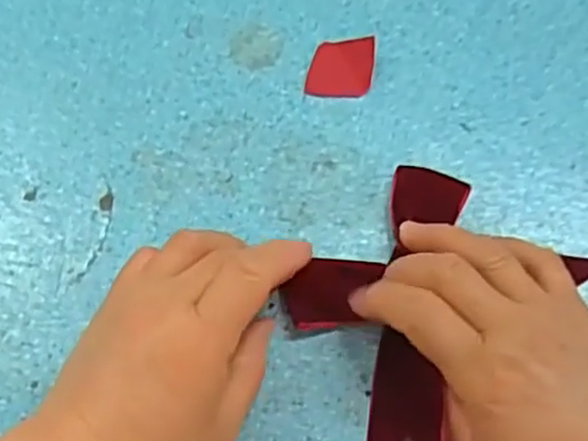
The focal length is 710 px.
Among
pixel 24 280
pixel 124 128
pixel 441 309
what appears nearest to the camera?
pixel 441 309

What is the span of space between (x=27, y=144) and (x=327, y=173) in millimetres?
156

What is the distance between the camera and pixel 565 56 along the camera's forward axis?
39.6 cm

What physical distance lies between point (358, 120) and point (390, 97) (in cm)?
2.2

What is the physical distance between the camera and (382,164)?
1.204 feet

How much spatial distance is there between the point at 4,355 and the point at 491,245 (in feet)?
0.742

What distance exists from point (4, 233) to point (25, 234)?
0.034 ft

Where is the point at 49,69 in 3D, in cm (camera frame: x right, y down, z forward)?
(-13.2, -8.2, 38.3)

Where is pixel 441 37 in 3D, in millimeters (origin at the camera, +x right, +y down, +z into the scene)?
(82, -102, 400)

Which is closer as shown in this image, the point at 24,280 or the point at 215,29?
the point at 24,280

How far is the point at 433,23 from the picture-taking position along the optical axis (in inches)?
15.88

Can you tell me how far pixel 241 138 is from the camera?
1.215 feet

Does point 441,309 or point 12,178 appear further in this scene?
point 12,178

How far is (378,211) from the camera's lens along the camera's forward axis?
1.170 ft

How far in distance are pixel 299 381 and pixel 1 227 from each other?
0.165m

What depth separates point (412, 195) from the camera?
351mm

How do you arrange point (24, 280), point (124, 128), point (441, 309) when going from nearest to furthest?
1. point (441, 309)
2. point (24, 280)
3. point (124, 128)

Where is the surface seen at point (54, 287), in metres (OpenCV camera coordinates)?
(-0.115, 0.032, 0.338)

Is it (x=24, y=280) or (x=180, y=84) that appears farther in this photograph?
(x=180, y=84)

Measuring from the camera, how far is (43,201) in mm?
354

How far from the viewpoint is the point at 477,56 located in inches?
15.56

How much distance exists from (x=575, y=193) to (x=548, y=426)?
14.1 cm

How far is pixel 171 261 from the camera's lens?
0.299 m
